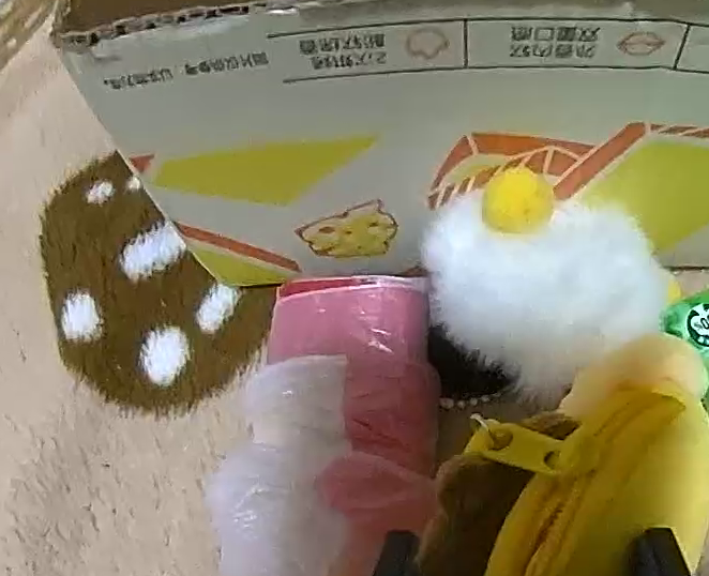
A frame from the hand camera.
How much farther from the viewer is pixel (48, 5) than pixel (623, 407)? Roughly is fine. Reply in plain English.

Behind pixel (623, 407), at a greater camera distance, sits pixel (48, 5), by 26 cm.

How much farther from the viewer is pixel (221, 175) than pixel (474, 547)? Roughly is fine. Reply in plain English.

Behind pixel (474, 547), at a greater camera distance, sits pixel (221, 175), by 5 cm.

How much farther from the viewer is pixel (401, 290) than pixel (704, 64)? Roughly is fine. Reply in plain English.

Behind pixel (704, 64), at a greater camera distance, sits pixel (401, 290), by 7 cm.

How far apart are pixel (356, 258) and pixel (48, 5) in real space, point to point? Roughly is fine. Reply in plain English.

As the crow flies, pixel (356, 258) to pixel (48, 5) is 32 cm.

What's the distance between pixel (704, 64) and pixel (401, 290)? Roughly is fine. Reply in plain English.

Pixel (704, 64) and pixel (401, 290) are 10 cm apart.

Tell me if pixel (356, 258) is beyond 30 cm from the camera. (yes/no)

No

